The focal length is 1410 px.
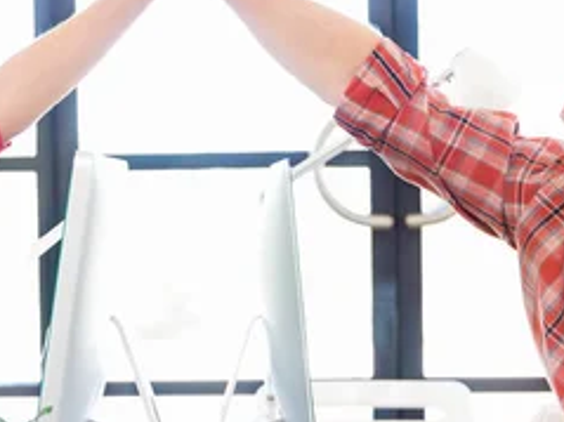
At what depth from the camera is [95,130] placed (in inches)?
158

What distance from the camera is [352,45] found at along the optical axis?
2.05 m

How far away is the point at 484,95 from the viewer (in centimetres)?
210

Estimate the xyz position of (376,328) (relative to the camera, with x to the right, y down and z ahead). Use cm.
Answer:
(26, 33, 400)

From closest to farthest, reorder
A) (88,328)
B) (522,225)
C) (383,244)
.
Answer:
(88,328), (522,225), (383,244)

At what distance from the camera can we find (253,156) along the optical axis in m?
3.98

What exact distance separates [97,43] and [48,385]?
0.71 meters

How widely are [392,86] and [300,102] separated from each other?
78.8 inches

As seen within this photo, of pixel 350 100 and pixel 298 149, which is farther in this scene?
pixel 298 149

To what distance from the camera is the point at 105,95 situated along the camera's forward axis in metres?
4.01

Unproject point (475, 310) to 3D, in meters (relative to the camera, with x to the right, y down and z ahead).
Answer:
(0.54, 0.28, 4.02)

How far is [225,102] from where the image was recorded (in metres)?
4.02

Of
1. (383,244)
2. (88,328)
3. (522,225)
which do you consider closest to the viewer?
(88,328)

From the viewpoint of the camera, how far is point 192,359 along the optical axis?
3996mm

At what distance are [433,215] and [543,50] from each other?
0.56 metres

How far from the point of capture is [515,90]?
210 centimetres

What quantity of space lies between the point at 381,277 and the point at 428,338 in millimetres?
221

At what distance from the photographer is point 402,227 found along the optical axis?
13.0ft

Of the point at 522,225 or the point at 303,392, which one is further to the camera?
the point at 522,225

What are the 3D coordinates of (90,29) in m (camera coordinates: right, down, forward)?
(-0.28, -0.27, 2.06)

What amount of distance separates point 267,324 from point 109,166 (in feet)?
1.40

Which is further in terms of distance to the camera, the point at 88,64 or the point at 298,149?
the point at 298,149

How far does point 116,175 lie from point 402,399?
4.15 ft
